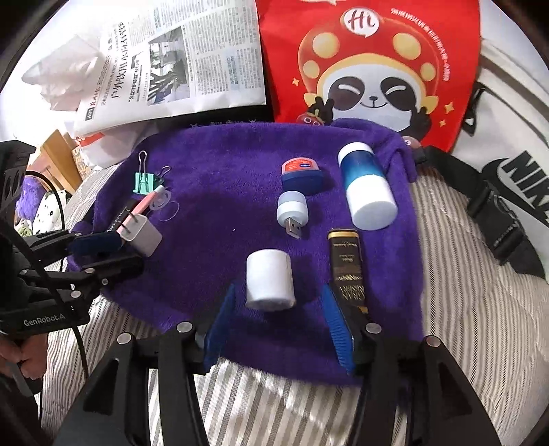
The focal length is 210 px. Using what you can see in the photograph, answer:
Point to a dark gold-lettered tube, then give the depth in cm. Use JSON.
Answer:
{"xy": [346, 267], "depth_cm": 13.4}

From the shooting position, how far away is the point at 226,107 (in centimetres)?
20.8

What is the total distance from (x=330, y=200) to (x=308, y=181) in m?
0.025

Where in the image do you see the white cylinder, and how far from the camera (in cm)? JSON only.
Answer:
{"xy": [270, 280], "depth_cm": 11.8}

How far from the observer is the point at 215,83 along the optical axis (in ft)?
0.625

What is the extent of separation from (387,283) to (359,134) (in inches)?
5.66

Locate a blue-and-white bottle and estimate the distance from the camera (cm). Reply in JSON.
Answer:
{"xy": [365, 187], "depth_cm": 14.0}

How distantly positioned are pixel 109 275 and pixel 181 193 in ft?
0.406

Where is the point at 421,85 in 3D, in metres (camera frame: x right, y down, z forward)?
(0.141, -0.147, 0.135)

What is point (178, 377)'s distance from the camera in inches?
1.94

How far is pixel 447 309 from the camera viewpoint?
0.115m

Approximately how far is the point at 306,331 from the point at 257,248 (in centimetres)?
7.2

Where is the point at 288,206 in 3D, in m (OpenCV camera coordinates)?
(0.007, -0.019, 0.153)

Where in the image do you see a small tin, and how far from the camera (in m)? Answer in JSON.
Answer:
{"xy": [302, 175], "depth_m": 0.173}

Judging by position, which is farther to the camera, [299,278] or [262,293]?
[299,278]

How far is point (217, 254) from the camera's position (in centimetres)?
16.2

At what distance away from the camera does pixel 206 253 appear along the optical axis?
0.164 meters

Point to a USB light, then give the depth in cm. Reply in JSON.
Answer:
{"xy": [291, 211], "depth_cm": 15.0}

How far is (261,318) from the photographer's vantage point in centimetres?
13.0

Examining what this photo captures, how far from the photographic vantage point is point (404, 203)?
5.27 inches

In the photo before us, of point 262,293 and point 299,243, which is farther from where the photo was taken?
point 299,243

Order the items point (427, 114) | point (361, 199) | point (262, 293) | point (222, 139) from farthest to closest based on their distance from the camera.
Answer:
1. point (222, 139)
2. point (427, 114)
3. point (361, 199)
4. point (262, 293)
